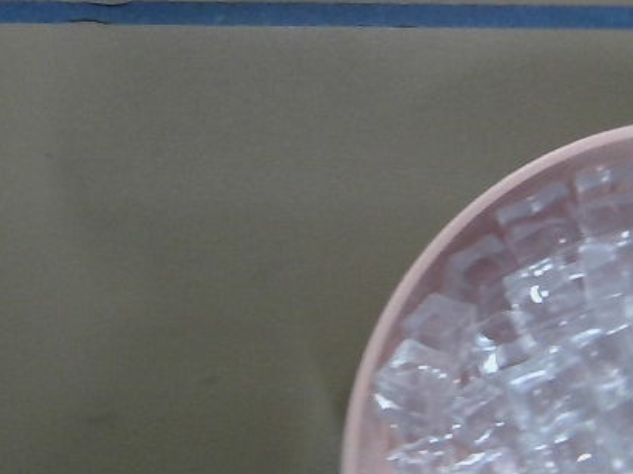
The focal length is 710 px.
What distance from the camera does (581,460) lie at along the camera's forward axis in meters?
0.247

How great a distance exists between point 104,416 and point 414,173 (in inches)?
6.56

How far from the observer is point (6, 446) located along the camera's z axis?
30.0 cm

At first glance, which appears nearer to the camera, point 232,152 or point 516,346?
point 516,346

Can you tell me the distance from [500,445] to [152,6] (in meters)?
0.222

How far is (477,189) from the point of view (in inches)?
11.95

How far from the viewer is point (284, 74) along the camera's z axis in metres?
0.301

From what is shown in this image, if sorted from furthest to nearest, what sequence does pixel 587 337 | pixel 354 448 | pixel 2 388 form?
pixel 2 388 > pixel 587 337 > pixel 354 448

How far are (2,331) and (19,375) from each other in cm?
2.0

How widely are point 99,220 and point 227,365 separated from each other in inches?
3.22

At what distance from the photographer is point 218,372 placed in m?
0.302

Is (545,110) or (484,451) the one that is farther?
(545,110)

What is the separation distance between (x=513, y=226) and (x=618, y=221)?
3.5 cm

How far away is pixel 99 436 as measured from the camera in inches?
11.87

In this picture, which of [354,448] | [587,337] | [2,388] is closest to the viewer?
[354,448]

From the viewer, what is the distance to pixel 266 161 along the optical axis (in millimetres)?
302

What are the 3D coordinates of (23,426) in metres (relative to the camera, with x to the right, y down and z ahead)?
(-0.123, 0.080, 0.301)

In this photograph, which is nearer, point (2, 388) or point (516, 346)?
point (516, 346)

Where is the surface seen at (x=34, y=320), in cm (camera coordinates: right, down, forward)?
(-11.9, 3.5, 30.0)

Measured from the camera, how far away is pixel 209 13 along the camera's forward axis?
300mm

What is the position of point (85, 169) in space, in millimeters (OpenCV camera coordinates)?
(-97, -29, 300)

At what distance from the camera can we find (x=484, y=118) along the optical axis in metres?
0.303

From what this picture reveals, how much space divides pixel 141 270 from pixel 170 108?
0.229ft
